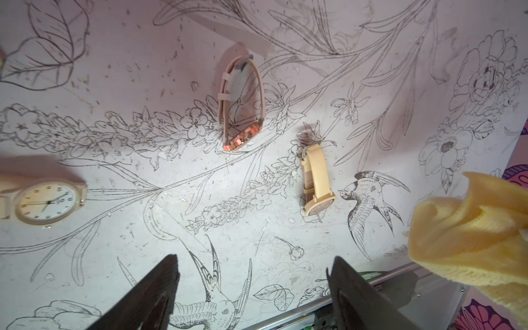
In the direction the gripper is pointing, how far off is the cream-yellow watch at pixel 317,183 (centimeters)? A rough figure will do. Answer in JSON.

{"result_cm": 9}

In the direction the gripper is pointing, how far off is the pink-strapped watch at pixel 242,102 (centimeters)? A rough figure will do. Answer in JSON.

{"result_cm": 10}

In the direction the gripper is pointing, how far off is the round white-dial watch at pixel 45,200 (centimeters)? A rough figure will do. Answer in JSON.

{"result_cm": 4}

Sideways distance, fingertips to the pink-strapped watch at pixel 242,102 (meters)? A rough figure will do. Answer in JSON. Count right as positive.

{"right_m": -0.01}

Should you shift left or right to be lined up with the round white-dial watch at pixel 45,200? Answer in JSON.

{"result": "left"}

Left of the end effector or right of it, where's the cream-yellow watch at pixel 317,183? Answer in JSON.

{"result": "right"}

